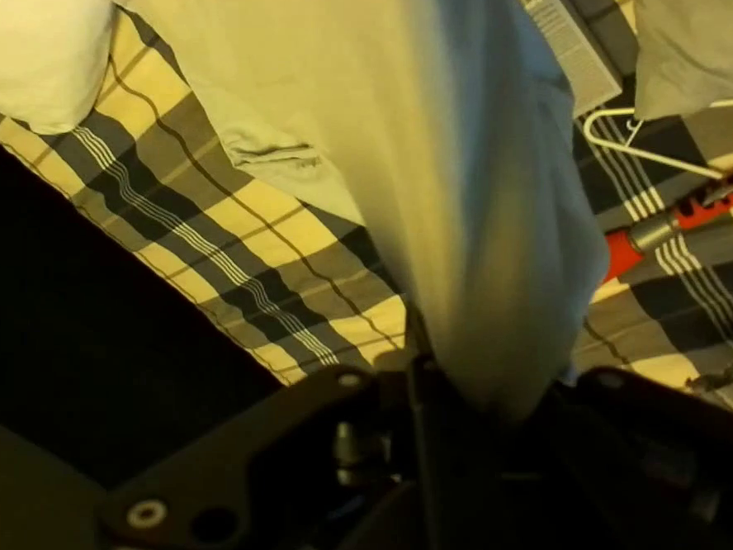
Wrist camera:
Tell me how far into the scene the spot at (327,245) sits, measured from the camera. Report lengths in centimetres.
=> 95.9
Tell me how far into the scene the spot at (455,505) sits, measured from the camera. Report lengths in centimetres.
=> 8.0
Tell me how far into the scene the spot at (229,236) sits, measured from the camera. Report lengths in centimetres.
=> 99.9
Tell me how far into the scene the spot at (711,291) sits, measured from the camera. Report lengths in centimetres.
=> 75.1
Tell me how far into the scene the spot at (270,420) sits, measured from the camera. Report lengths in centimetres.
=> 10.6
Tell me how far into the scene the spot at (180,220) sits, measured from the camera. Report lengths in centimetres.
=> 100.3
